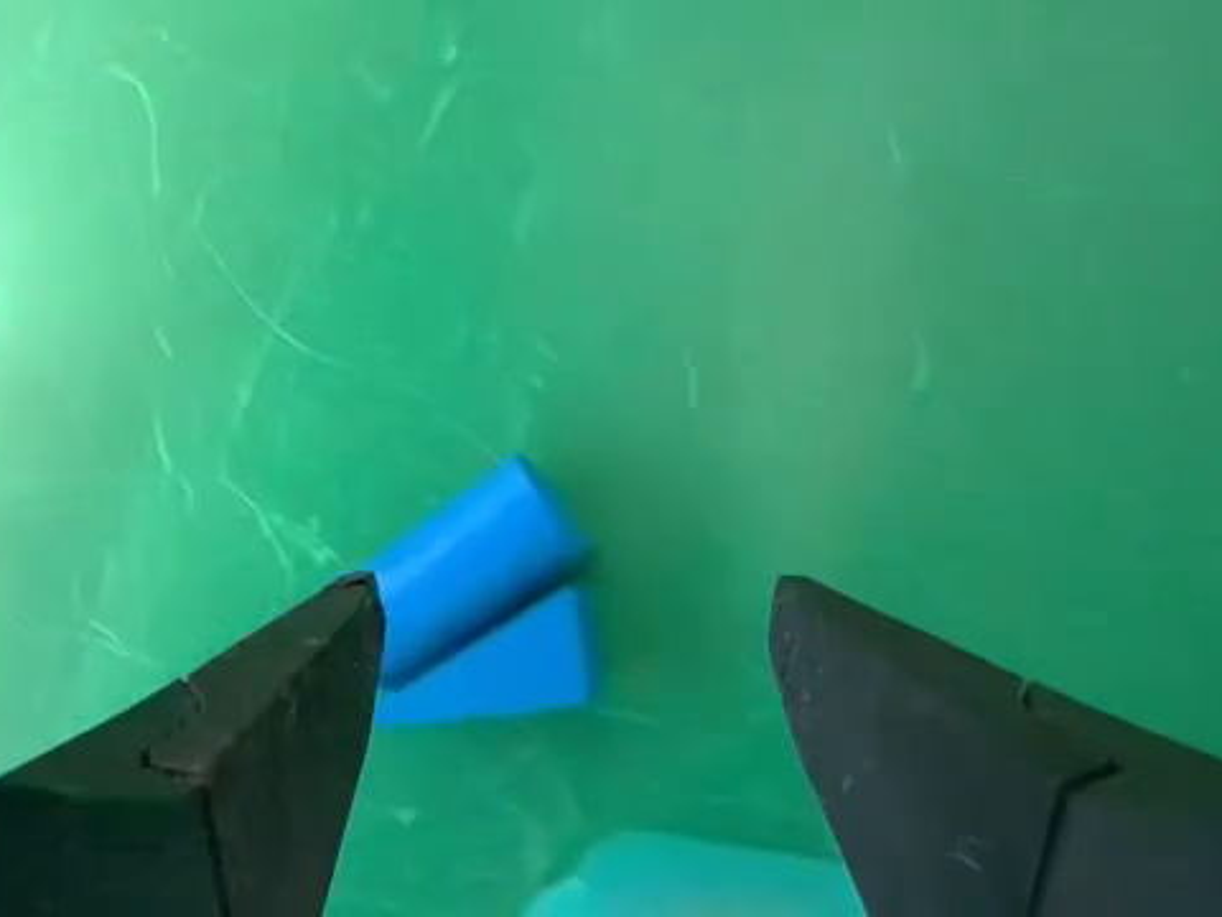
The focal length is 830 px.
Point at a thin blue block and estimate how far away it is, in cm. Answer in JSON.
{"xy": [523, 673], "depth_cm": 19.4}
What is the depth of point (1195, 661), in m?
0.189
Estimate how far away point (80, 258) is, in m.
0.256
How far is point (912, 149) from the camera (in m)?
0.207
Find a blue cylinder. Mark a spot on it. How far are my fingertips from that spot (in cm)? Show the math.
Where the fingertips would meet: pixel (580, 610), depth ≈ 11.0 cm
Blue cylinder: pixel (500, 548), depth ≈ 19.4 cm
Ahead = object depth − fingertip depth = 19.4 − 11.0 = 8.4 cm
Right of the fingertips ≈ -1.1 cm
Down from the fingertips ≈ 0.0 cm
Distance = √(ahead² + right² + down²) = √(8.4² + (-1.1)² + 0.0²) = 8.5 cm
